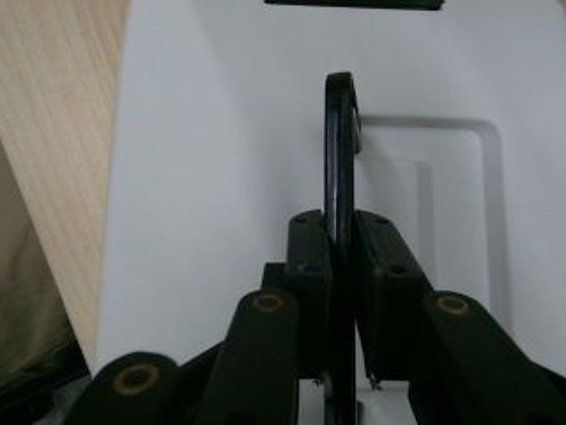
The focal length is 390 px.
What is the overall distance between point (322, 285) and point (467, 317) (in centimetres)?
2.6

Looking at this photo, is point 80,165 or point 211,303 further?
point 80,165

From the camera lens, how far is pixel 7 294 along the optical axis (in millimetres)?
259

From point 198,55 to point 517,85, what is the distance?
121 millimetres

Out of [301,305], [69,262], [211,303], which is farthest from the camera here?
[69,262]

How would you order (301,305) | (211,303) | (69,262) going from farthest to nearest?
(69,262)
(211,303)
(301,305)

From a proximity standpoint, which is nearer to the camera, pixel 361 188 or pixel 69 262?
pixel 361 188

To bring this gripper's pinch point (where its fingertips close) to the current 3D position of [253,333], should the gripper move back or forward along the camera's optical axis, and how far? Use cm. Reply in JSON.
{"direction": "back", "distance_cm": 4.8}

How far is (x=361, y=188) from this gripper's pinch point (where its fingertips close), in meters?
0.033

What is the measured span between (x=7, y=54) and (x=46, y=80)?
0.84 inches

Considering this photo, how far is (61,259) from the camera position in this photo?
0.161m

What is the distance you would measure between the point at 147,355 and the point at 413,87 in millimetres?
127

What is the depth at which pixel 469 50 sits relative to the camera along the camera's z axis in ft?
0.471

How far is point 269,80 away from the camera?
0.141 metres

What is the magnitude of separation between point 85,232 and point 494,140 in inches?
6.55

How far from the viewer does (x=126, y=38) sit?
0.475ft

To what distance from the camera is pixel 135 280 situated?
13.5 cm

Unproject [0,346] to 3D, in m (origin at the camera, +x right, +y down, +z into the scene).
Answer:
(-0.197, 0.093, 0.275)

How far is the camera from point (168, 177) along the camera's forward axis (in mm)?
138

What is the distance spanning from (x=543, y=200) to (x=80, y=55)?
0.655 ft

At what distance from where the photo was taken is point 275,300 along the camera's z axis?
73 mm

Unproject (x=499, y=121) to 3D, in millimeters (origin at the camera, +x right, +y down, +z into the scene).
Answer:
(82, -34, 141)

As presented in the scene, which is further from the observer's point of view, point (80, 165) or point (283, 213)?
point (80, 165)

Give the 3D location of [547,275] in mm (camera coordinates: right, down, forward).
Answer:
(96, 23, 135)

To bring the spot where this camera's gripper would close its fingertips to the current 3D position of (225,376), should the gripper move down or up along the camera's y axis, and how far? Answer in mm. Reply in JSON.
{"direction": "down", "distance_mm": 17}

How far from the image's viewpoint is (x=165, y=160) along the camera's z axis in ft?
0.456

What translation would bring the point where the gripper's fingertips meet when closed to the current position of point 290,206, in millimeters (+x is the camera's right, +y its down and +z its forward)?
(-11, -9, 24)
